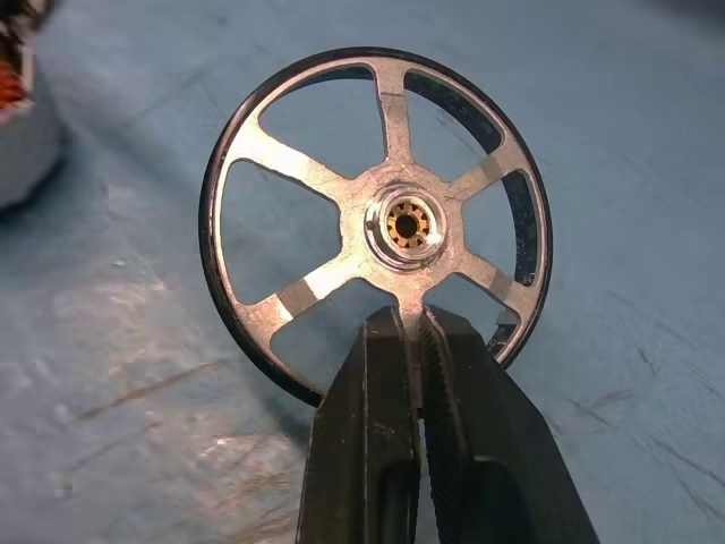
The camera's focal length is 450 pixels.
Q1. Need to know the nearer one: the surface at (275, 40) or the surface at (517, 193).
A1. the surface at (517, 193)

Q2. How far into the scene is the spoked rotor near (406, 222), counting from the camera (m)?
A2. 0.102 m

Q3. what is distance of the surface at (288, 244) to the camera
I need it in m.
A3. 0.162 m

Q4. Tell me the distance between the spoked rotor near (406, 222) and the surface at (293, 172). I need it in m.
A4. 0.027 m

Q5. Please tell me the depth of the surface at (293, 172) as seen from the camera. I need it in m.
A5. 0.098 m

